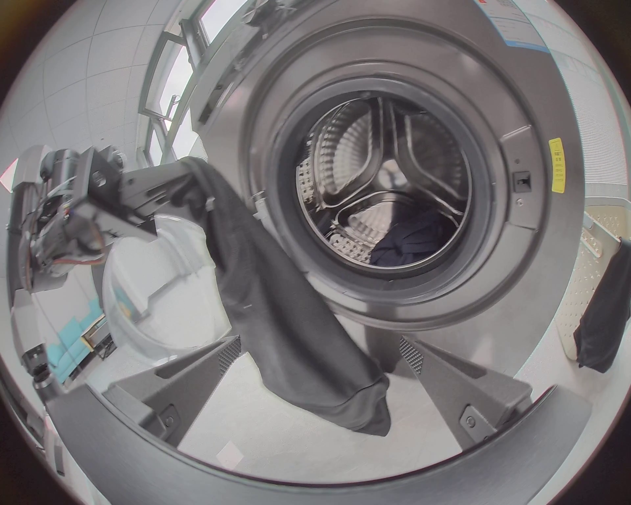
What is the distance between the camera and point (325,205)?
58.1 cm
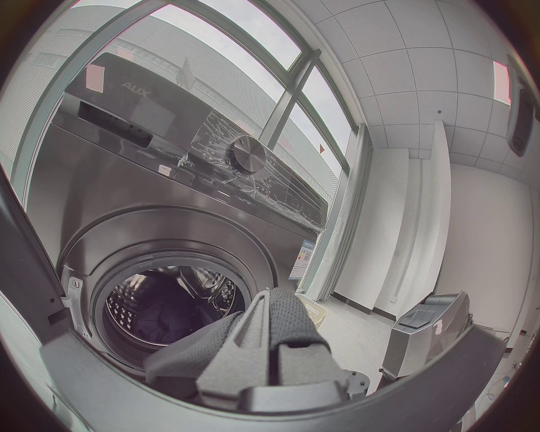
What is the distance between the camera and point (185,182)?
17.2 cm
